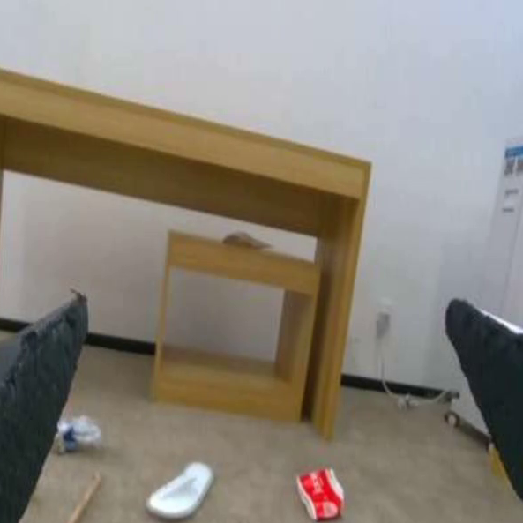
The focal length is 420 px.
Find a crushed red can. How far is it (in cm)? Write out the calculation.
Pixel: (321, 491)
Edges: (313, 471), (329, 518)
Size in pixels = sqrt((329 - 313)^2 + (518 - 471)^2) = 50 px
Real size ≈ 12.9 cm
Distance from the camera = focal length * real size / size in pixels = 420 * 12.9 / 50 = 108.4 cm
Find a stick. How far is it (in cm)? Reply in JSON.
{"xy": [74, 519], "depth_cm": 90.9}
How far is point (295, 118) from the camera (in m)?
2.063
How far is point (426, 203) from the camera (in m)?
2.210
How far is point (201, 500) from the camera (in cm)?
108.0
